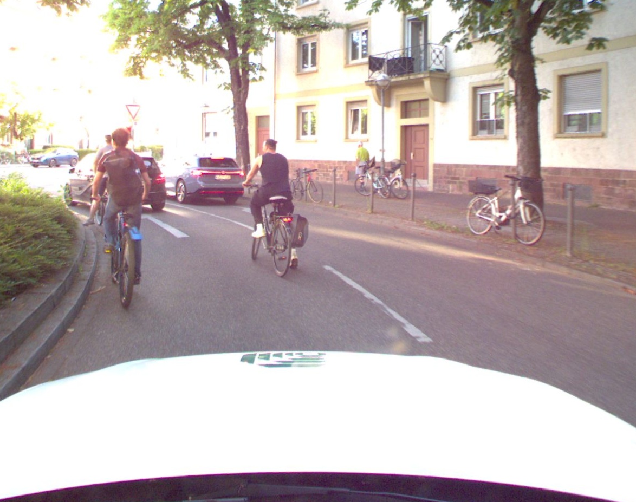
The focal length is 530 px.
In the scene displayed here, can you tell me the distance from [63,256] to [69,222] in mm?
1196

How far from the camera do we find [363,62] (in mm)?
20110

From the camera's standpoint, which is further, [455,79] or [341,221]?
[455,79]

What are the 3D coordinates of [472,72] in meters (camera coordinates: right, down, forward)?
(4.81, -5.59, 16.32)

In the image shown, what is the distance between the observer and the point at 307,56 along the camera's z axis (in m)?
23.0

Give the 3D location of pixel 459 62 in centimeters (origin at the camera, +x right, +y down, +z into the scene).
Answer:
(454, -605, 1667)

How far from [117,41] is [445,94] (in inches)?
482

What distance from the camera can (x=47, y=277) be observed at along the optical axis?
5353mm

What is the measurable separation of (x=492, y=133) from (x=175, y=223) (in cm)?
1028

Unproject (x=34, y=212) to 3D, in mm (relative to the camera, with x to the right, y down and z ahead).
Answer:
(-3638, -488, 6464)

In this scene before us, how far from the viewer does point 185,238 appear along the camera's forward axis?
9.39 metres

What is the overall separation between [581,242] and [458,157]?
8880 mm

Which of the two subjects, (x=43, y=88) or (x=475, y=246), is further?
(x=43, y=88)

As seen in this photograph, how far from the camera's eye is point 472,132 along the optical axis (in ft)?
54.6

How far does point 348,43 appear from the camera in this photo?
20.8 m

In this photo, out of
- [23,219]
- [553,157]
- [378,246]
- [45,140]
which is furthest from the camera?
[45,140]

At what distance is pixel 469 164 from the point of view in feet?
55.2

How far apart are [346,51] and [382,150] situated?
6763mm

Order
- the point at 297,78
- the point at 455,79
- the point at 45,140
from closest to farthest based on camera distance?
1. the point at 455,79
2. the point at 297,78
3. the point at 45,140

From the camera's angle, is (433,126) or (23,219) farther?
(433,126)

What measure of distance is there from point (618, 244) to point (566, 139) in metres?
6.09

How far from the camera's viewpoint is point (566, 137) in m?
13.9

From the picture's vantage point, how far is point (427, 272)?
23.4 feet
